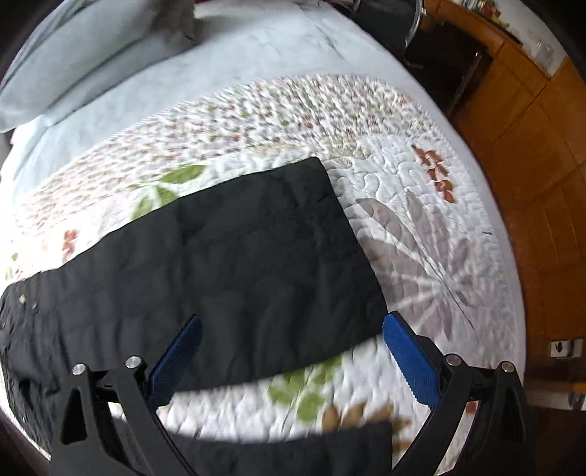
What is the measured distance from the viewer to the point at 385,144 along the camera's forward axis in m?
0.255

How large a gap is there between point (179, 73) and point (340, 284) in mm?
525

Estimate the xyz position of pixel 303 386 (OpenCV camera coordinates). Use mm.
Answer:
(10, 124, 177)

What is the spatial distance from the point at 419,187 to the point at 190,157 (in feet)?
0.951

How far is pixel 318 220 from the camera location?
0.208m

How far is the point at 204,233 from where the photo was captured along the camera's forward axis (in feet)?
0.680

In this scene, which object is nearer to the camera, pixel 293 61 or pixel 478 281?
pixel 478 281

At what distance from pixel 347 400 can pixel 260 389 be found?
81 millimetres

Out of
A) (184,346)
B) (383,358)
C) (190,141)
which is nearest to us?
(184,346)

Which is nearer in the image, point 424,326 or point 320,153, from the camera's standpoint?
point 424,326

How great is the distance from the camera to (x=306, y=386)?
0.580 ft

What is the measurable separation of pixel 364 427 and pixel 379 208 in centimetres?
22.6

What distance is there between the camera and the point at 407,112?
285 mm

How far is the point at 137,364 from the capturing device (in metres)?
0.062

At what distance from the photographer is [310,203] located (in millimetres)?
213

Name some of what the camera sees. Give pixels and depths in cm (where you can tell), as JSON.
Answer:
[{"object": "pale blue pillow", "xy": [73, 62]}, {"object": "pants", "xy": [238, 256], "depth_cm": 20.0}]

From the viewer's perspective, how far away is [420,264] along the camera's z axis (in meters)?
0.207

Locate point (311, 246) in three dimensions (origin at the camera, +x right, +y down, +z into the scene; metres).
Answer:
(0.016, -0.003, 0.201)
